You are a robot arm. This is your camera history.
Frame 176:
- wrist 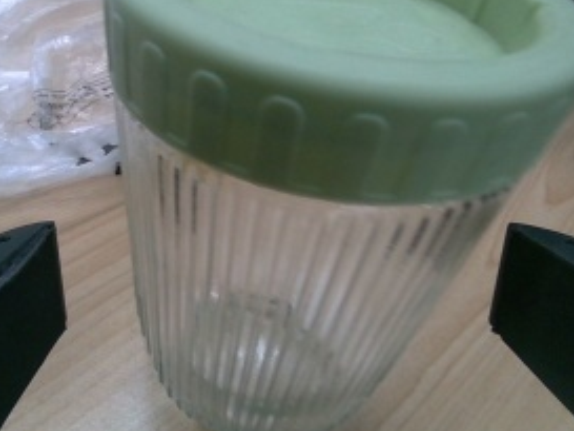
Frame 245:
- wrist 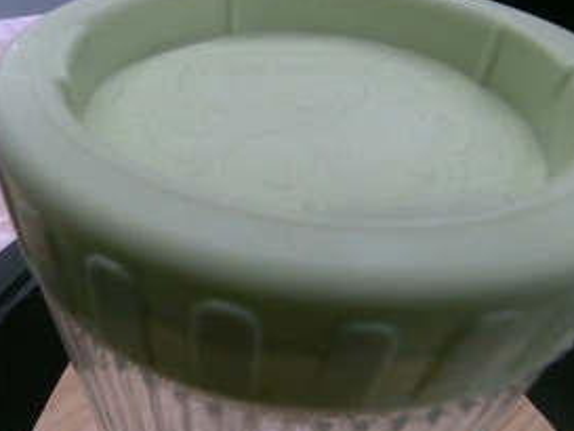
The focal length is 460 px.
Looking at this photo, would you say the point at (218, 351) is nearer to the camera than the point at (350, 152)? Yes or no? yes
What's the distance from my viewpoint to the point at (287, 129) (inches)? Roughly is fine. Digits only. 3
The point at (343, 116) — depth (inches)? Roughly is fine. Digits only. 3
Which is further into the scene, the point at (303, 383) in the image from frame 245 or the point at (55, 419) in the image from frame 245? point at (55, 419) in the image from frame 245
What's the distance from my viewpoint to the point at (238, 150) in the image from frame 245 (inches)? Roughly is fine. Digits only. 3
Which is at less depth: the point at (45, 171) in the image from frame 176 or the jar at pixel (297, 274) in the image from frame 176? jar at pixel (297, 274) in the image from frame 176
